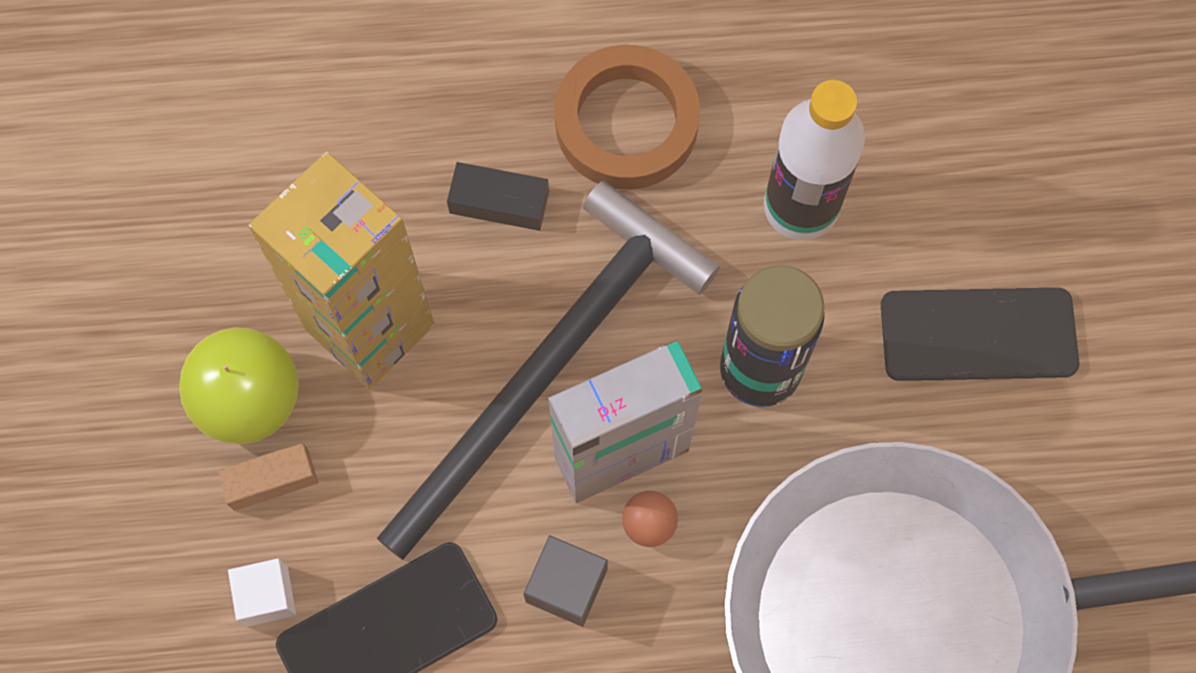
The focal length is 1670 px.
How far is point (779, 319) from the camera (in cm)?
108.8
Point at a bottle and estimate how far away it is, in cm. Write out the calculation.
Location: (815, 163)
Edge pixels: (777, 147), (853, 172)
Apparent size = √((853 − 777)² + (172 − 147)²) = 80 px
Actual size ≈ 5.5 cm
Depth = focal length × actual size / apparent size = 1670 × 5.5 / 80 = 114.8 cm
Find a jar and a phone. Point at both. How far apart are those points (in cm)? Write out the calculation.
Jar: at (771, 335), depth ≈ 108.5 cm
Phone: at (979, 334), depth ≈ 123.5 cm
Offset across the image ≈ 17.0 cm
Depth offset = 123.5 − 108.5 = 15.0 cm
Distance = √(offset across the image² + depth offset²) = √(17.0² + 15.0²) = 22.7 cm
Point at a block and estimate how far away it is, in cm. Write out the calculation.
Location: (565, 580)
Edge pixels: (551, 613), (580, 547)
Apparent size = √((580 − 551)² + (613 − 547)²) = 72 px
Actual size ≈ 4.9 cm
Depth = focal length × actual size / apparent size = 1670 × 4.9 / 72 = 113.7 cm
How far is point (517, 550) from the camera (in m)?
1.195
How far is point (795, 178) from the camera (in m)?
1.167
